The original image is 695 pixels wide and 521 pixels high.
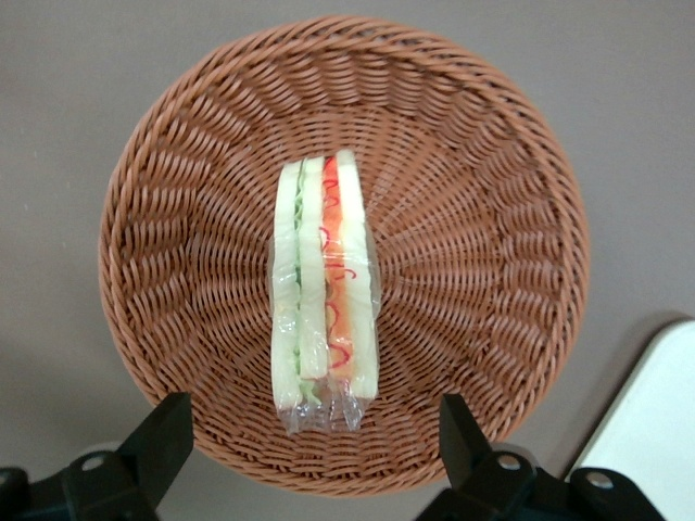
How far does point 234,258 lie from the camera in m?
0.288

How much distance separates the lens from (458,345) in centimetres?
30.2

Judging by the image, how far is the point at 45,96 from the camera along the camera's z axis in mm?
285

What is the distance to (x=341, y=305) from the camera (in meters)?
0.200

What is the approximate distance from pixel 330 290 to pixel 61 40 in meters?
0.254

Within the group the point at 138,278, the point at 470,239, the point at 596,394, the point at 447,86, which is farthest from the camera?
the point at 596,394

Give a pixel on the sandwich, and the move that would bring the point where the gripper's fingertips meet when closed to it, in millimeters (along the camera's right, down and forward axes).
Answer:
(326, 282), offset (0, -44, 42)

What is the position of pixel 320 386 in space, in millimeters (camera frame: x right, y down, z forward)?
(-13, 53, 186)

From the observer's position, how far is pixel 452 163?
27.9 centimetres

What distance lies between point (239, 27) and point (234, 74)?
69 millimetres

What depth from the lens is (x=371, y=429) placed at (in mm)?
306

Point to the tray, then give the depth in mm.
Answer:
(651, 422), 324 mm

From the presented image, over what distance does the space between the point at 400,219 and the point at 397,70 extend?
3.63 inches

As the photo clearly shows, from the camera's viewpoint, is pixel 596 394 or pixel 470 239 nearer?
pixel 470 239

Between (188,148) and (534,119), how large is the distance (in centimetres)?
20.1

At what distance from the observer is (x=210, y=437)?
27.7 centimetres

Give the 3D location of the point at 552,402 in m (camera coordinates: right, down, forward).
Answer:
(0.156, 0.105, 0.323)

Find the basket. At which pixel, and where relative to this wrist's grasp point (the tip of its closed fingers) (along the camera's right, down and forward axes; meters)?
(488,217), offset (0.105, -0.085, 0.121)

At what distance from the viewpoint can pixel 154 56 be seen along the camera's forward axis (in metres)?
0.280

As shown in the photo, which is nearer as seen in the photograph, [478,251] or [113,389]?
[478,251]
